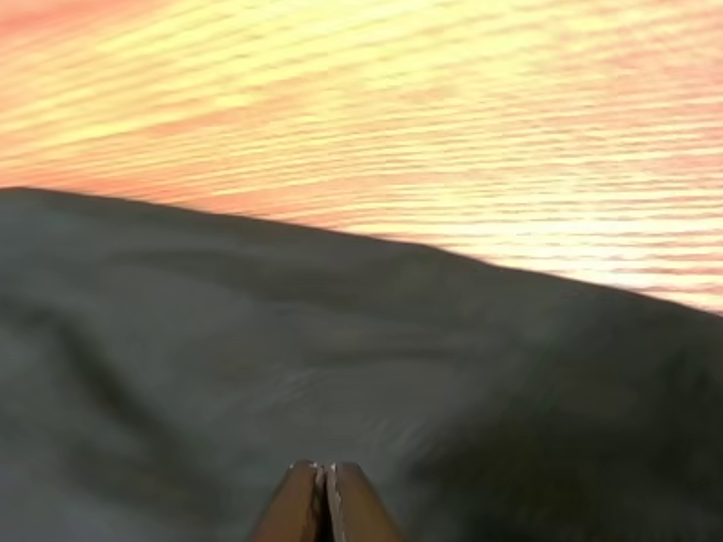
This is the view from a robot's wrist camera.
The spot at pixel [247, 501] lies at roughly 18.3 cm from the camera.
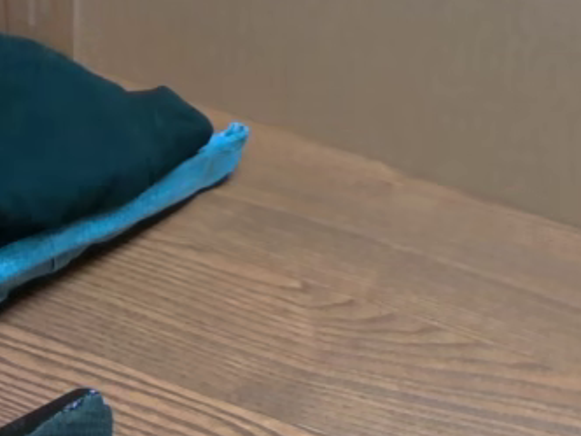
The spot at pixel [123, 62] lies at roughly 67.2 cm from the camera.
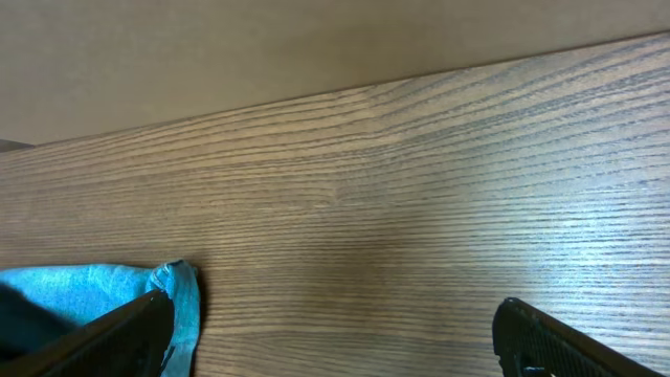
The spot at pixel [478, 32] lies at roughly 18.2 cm from the camera.
